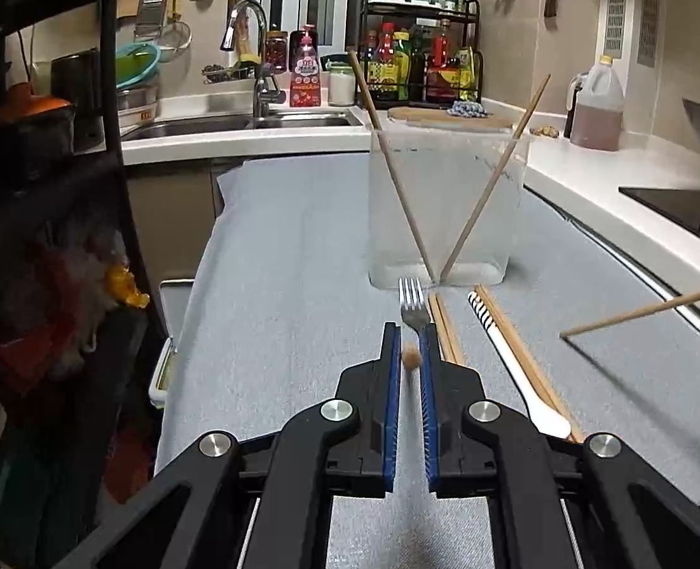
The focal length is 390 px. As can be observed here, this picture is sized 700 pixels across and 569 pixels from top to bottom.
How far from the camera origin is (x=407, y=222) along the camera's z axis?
0.351m

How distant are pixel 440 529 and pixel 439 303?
213 mm

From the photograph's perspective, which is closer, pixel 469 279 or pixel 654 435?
pixel 654 435

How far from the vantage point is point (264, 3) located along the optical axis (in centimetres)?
115.9

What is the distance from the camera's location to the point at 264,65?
104.1 centimetres

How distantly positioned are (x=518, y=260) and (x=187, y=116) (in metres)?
1.168

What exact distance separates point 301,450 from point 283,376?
0.719 feet

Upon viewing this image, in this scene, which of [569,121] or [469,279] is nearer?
[469,279]

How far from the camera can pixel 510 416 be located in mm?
73

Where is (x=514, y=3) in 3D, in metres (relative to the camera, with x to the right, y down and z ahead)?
(0.457, -0.821, 0.849)

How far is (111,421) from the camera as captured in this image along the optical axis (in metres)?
0.619

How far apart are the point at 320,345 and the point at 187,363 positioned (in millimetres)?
111

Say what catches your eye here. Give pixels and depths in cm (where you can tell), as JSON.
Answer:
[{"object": "white striped-handled utensil", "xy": [513, 363], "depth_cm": 27.6}, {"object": "grey mat", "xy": [284, 268], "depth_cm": 41.4}, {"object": "clear container", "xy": [443, 192]}, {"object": "fork", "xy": [411, 300], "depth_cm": 36.1}, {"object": "sink", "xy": [233, 125]}, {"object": "wooden chopstick", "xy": [411, 358]}]

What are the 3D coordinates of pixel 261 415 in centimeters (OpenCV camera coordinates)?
(-6.1, 8.9, 25.0)

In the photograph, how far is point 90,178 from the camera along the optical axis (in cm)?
62.9

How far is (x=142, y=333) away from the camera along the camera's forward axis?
0.828 meters

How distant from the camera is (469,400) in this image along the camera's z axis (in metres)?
0.085

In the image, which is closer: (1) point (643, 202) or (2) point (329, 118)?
(1) point (643, 202)
